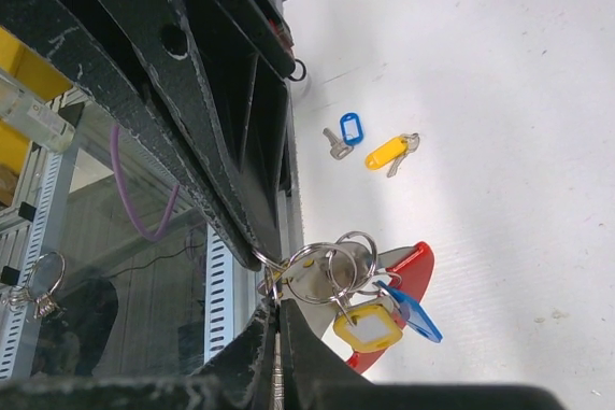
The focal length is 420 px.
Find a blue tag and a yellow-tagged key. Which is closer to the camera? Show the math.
Blue tag: pixel (352, 130), depth ≈ 47.5 cm
Yellow-tagged key: pixel (373, 331), depth ≈ 17.7 cm
Comparison: 17.7 < 47.5
Closer to the camera: yellow-tagged key
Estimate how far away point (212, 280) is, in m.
0.490
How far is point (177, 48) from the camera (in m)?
0.124
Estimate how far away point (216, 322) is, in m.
0.463
